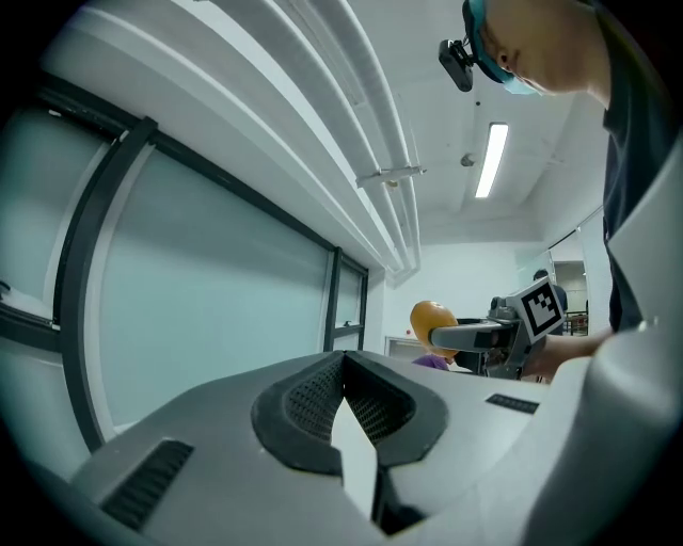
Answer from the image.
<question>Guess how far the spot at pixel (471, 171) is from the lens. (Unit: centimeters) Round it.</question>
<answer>193 cm</answer>
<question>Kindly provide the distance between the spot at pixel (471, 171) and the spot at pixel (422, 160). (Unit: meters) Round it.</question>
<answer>0.86 m</answer>
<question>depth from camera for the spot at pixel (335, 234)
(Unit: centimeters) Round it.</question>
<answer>143 cm</answer>
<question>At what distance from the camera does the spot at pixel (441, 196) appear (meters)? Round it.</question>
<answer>2.69 m</answer>
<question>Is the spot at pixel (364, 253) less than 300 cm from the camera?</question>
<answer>yes</answer>
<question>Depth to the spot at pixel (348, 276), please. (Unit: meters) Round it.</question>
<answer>2.12 m</answer>
